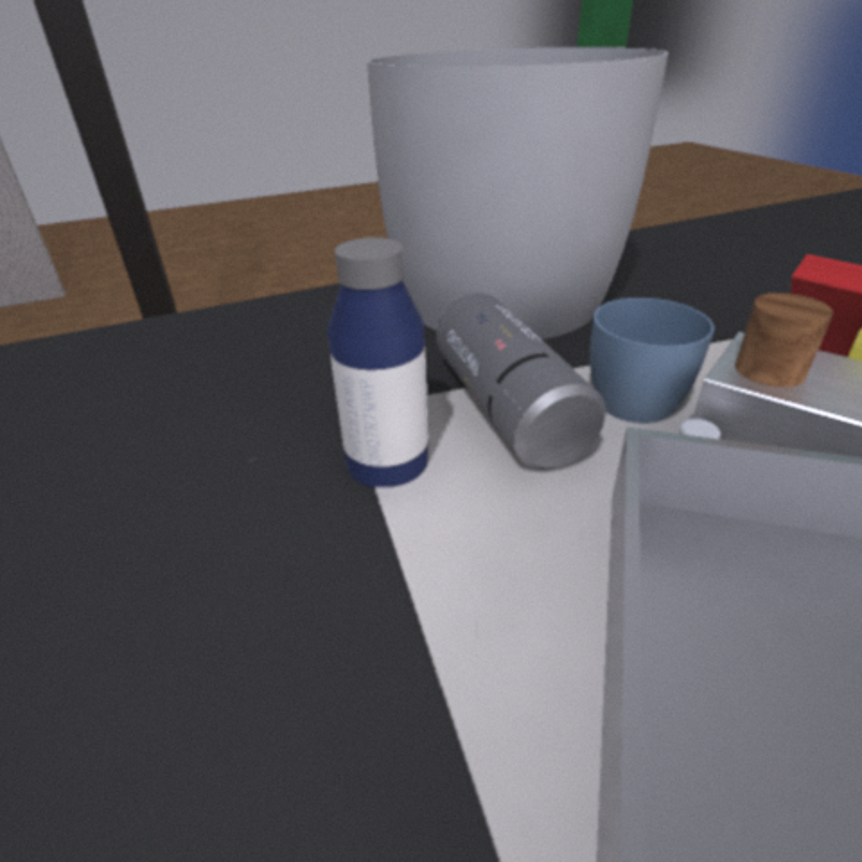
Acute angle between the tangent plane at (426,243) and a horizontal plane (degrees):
83
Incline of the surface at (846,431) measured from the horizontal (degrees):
89
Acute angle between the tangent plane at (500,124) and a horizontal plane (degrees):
89
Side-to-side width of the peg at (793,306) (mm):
34
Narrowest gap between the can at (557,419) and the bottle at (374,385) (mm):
36
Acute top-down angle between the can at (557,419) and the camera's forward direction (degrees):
17
